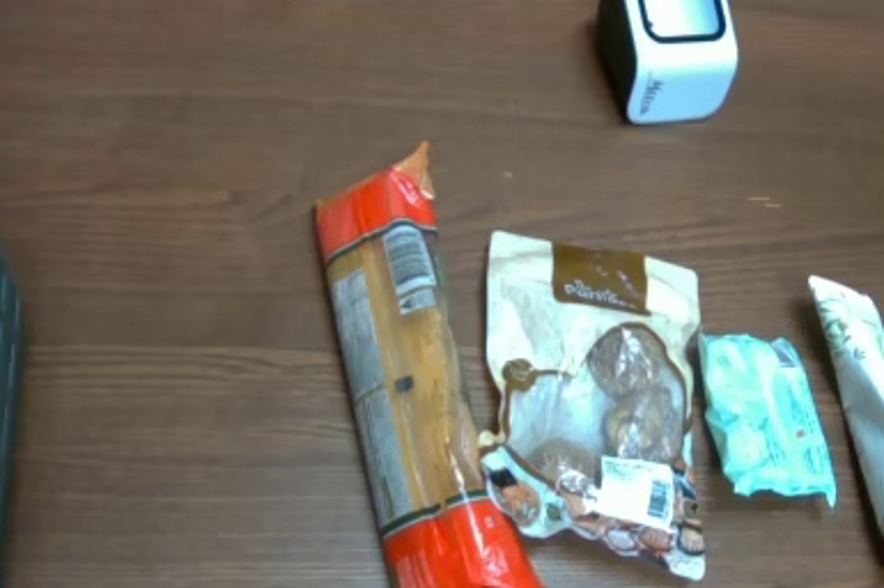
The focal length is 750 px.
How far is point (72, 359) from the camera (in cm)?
44.2
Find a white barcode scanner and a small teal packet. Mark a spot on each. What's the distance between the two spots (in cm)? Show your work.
White barcode scanner: at (667, 35), depth ≈ 56.2 cm
Small teal packet: at (758, 398), depth ≈ 49.2 cm
Difference across the image ≈ 27.8 cm
Depth difference = 56.2 - 49.2 = 7.0 cm
Total distance = √(difference across the image² + depth difference²) = √(27.8² + 7.0²) = 28.7 cm
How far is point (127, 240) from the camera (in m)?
0.480
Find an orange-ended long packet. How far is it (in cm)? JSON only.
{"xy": [453, 543], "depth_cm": 38.9}
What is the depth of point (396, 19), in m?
0.604
